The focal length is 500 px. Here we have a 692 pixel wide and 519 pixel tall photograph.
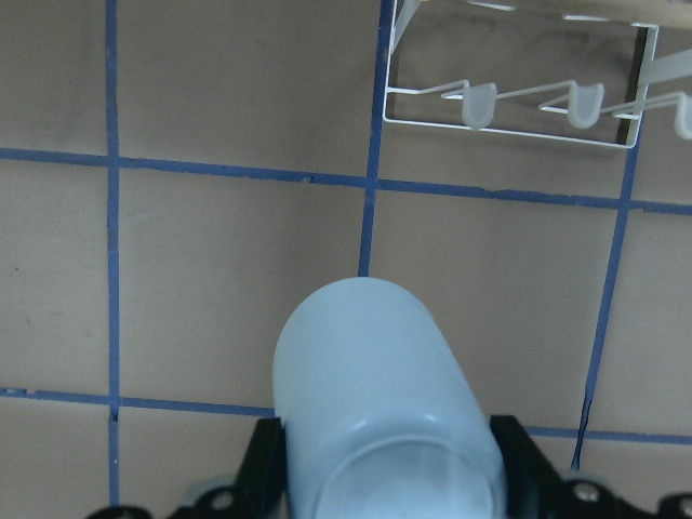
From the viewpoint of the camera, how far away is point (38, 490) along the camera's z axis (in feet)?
1.731

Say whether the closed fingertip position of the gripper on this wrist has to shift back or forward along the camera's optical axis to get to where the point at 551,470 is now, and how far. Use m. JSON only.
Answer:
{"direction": "back", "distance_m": 0.042}

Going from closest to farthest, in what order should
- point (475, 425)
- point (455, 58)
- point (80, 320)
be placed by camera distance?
1. point (475, 425)
2. point (455, 58)
3. point (80, 320)

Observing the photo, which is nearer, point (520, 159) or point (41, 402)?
point (520, 159)

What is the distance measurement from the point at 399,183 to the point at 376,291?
0.302 metres

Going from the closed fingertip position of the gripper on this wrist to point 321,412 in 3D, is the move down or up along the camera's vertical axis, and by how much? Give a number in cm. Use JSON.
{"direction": "up", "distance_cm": 1.9}

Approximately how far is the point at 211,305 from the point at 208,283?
2.2cm

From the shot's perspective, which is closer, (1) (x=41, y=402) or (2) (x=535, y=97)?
(2) (x=535, y=97)

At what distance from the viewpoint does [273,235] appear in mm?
475

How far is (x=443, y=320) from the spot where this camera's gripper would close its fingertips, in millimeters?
343

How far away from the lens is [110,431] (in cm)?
51.5

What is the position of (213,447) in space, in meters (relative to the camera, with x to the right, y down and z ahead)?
(-0.139, 0.194, 0.519)

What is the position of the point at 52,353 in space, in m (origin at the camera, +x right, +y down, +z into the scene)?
(-0.294, 0.093, 0.498)

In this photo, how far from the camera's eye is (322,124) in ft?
1.495

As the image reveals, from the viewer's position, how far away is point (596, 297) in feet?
1.604

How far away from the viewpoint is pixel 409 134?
457mm

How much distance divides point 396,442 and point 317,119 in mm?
379

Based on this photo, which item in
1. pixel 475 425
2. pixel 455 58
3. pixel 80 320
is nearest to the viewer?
pixel 475 425

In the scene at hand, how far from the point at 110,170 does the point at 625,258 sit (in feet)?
1.613

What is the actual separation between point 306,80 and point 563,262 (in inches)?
11.60

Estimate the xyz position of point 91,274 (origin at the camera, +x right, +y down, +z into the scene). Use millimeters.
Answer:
(-246, 14, 482)

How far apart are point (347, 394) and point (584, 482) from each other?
57mm

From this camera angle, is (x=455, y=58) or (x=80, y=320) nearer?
(x=455, y=58)

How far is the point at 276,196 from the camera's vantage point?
0.468 metres

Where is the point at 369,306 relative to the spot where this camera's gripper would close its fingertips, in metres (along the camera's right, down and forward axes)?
(-0.005, -0.042, 0.007)

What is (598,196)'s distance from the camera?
1.541 feet

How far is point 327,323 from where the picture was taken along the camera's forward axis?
6.40 inches
